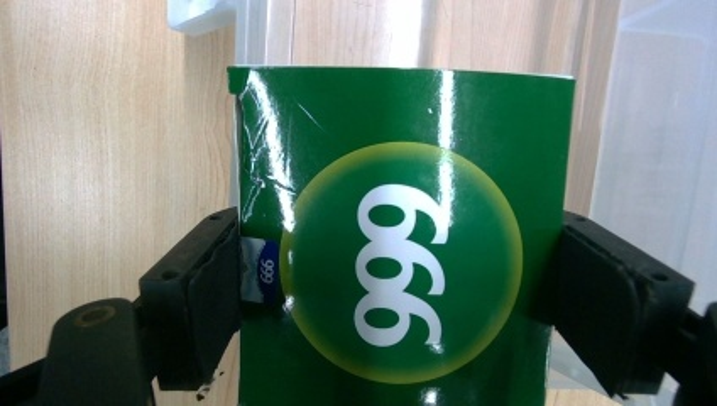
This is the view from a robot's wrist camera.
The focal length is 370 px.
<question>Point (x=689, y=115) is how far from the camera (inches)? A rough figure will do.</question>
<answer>roughly 9 inches</answer>
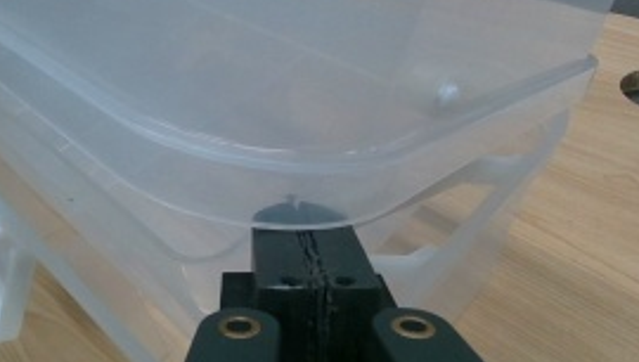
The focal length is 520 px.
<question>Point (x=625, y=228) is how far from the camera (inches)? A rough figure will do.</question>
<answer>roughly 12 inches</answer>
